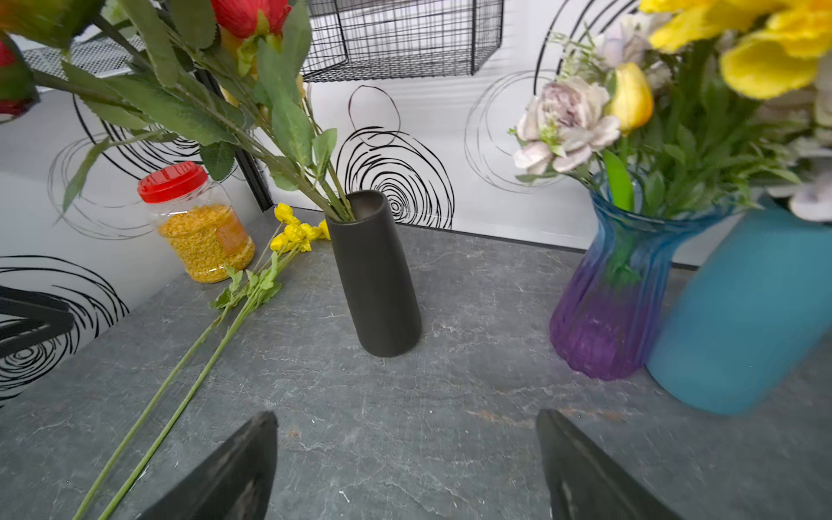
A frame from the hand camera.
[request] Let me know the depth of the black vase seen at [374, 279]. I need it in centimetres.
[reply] 33.7
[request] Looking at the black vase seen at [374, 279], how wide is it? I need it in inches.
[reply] 3.3
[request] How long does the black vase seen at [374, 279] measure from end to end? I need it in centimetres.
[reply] 21.6
